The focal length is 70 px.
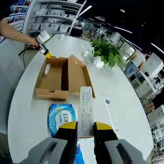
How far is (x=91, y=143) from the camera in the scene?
0.246 m

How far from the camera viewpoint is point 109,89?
570 mm

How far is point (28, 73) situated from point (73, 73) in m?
0.311

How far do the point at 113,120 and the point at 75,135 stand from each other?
41.5cm

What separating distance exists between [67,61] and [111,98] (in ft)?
1.372

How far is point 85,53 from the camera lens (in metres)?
0.818

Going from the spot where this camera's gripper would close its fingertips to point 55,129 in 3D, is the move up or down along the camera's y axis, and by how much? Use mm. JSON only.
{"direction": "down", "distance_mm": 118}

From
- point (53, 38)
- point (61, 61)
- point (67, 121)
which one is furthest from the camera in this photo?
point (53, 38)

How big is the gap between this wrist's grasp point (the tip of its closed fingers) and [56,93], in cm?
22.0

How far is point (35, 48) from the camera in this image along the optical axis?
36.5 centimetres

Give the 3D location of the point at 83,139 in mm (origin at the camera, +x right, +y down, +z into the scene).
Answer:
(3, 260, 251)

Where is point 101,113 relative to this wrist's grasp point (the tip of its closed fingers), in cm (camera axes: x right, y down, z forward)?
(9.8, 11.9, 26.8)

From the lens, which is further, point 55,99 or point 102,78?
point 102,78

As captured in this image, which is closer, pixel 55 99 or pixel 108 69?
pixel 55 99

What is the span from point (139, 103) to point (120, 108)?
413mm

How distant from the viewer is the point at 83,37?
462.5 centimetres

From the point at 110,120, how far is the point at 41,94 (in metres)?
0.410

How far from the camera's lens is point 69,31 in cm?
174.7

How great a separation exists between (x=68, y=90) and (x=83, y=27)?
672.1 cm

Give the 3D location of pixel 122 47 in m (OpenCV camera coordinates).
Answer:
(3.443, -3.066, 5.017)

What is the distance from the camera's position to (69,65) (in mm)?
447

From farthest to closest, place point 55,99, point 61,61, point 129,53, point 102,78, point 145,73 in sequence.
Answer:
point 129,53 > point 145,73 > point 102,78 > point 61,61 > point 55,99

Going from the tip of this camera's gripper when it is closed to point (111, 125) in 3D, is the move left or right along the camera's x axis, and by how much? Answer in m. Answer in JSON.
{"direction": "right", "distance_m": 0.157}

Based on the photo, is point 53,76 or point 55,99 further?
point 53,76

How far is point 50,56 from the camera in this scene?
442mm

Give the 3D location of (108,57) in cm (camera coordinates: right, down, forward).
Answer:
(24.6, -23.6, 62.5)

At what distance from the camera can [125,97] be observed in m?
0.595
